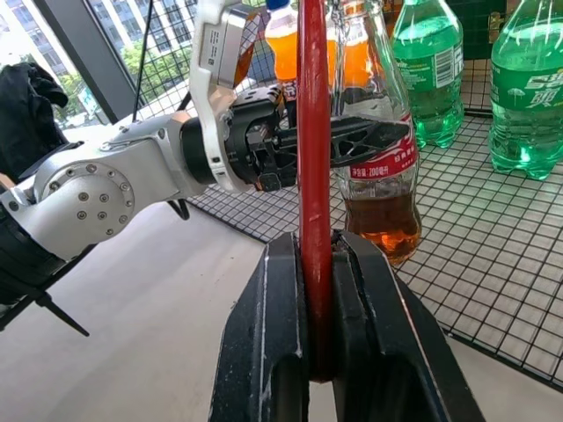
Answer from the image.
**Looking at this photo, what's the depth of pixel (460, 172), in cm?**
31.0 cm or so.

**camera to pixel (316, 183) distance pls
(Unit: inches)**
Around 3.0 in.

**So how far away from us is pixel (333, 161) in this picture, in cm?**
I'd estimate 21.0 cm.

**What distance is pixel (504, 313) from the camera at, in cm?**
I'd say 20.3 cm.

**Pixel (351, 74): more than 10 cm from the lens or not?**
yes

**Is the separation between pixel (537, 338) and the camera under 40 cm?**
yes

